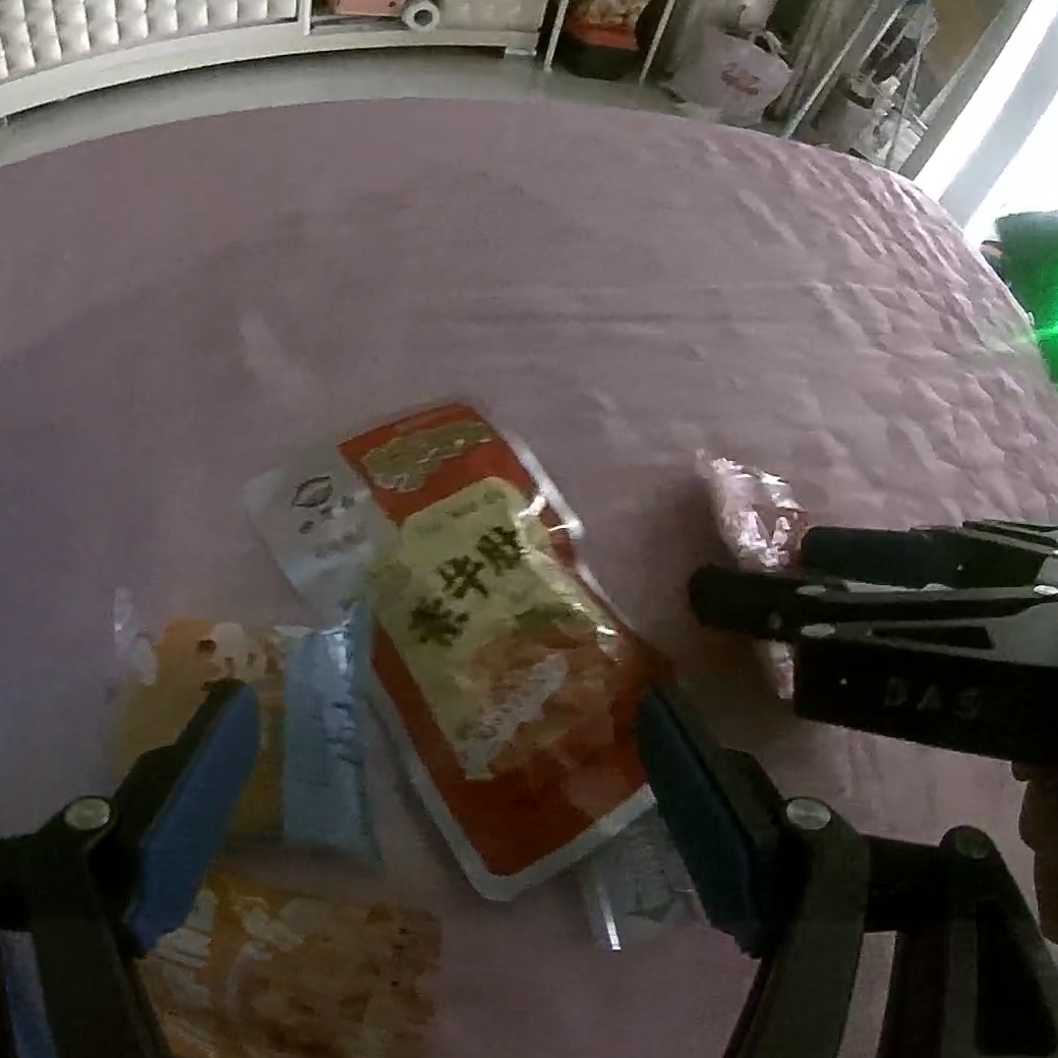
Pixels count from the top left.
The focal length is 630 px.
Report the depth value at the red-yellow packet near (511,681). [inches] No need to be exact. I'd say 6in.
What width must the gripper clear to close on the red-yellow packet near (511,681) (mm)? It measures about 64mm.
